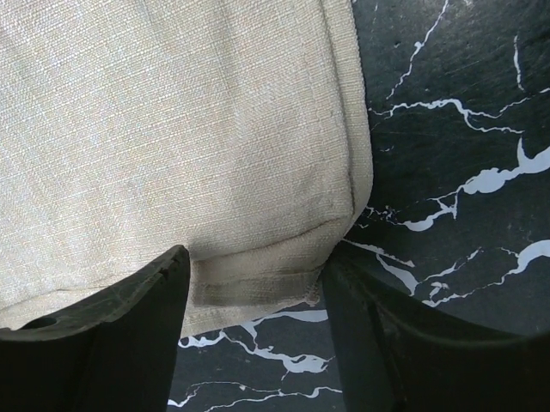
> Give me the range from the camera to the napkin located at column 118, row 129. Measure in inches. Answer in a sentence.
In this image, the depth of the napkin located at column 118, row 129 is roughly 5.7in.
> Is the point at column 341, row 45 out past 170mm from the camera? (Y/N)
N
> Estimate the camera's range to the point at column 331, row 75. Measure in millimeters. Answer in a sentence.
Looking through the camera, the point at column 331, row 75 is about 126mm away.
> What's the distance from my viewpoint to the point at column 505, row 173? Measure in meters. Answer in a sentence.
Looking through the camera, the point at column 505, row 173 is about 0.128m away.
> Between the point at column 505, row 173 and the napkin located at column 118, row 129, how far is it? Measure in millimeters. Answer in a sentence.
In the real scene, the napkin located at column 118, row 129 and the point at column 505, row 173 are separated by 142mm, point to point.
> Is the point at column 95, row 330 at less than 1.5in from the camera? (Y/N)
N
